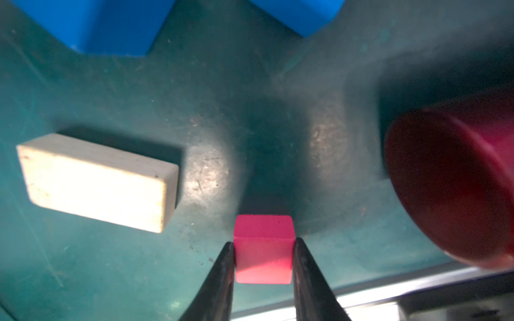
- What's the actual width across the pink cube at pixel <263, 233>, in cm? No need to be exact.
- 3 centimetres
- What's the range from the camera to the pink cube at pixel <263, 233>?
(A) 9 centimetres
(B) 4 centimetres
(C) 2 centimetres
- A
